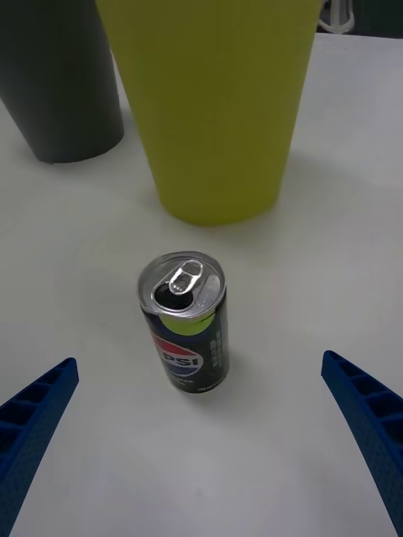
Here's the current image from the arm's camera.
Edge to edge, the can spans 4.9 centimetres.
